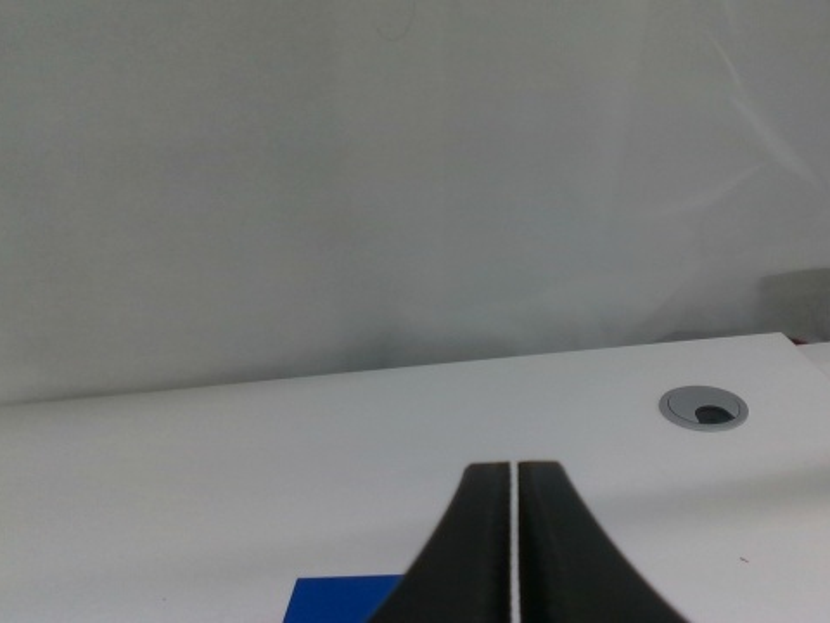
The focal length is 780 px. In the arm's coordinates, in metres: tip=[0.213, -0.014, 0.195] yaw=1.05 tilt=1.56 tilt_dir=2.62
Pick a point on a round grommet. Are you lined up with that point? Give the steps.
Round grommet: at (701, 407)
Going straight down, the gripper lands: below the picture
Offset right in the picture ≈ 0.131 m
Offset up in the picture ≈ 0.374 m
Picture right, in the arm's axes = (cos(yaw), sin(yaw)) = (cos(1.05), sin(1.05)) = (0.498, 0.867)
Picture up, in the arm's axes = (-sin(yaw), cos(yaw)) = (-0.867, 0.498)
Move = offset right × picture right + offset up × picture up = 0.131 × (0.498, 0.867) + 0.374 × (-0.867, 0.498) = (-0.259, 0.300) m
Goal = tip + move = (0.213, -0.014) + (-0.259, 0.300) = (-0.046, 0.286) m
Distance to move = √((-0.259)² + 0.300²) = 0.396 m
Lined up (within 0.02 m)? 0.396 ≥ 0.02, so no
